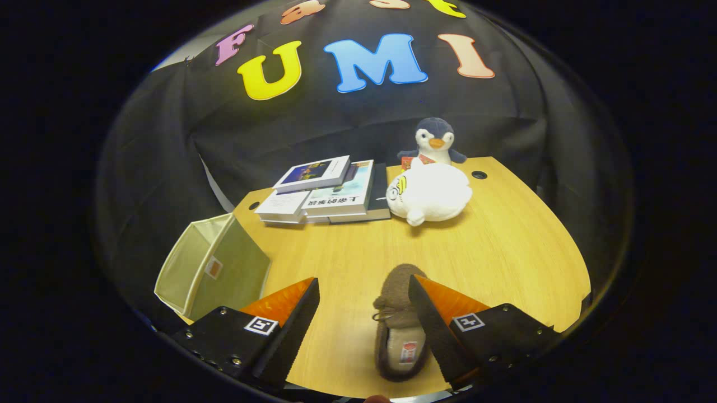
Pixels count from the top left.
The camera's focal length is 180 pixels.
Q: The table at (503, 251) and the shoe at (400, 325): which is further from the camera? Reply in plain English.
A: Farther: the table
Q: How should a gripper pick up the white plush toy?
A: Squeeze its soft body gently and lift.
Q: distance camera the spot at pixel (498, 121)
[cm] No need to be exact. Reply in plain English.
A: Depth: 52 centimetres.
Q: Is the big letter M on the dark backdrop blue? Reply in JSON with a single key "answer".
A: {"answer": "yes"}
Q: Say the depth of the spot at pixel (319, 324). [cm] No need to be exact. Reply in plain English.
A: I'd say 26 centimetres.
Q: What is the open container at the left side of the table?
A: It is a pale green fabric storage bin.
